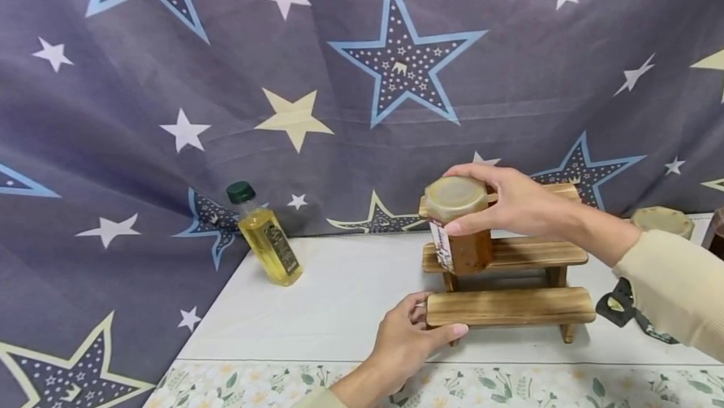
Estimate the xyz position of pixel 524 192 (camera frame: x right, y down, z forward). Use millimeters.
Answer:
(147, -11, 338)

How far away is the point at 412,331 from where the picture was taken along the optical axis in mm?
428

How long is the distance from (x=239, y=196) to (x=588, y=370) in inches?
19.81

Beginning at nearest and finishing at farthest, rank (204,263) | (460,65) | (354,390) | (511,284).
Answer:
(354,390) → (460,65) → (511,284) → (204,263)

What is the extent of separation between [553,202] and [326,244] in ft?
1.59

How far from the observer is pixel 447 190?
0.41 meters

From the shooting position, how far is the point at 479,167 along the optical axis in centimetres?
39.7

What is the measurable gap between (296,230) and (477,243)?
410 mm

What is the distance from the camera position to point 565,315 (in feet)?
1.37

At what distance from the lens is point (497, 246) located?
475 millimetres

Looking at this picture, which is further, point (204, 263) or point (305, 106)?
point (204, 263)

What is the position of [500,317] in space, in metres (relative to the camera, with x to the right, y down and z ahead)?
(0.162, 0.149, 0.441)

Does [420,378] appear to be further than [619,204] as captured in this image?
No

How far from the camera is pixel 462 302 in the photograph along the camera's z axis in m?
0.47

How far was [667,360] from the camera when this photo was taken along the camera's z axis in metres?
0.39

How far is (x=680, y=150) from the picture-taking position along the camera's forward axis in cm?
49.3

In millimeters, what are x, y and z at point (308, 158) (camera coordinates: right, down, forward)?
(-82, -80, 648)

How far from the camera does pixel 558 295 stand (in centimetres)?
44.4

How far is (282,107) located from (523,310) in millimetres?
447

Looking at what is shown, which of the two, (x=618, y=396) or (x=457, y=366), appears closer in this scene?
(x=618, y=396)

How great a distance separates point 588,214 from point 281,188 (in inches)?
19.75

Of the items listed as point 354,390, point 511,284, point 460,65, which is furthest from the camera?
point 511,284

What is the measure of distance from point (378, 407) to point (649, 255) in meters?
0.34
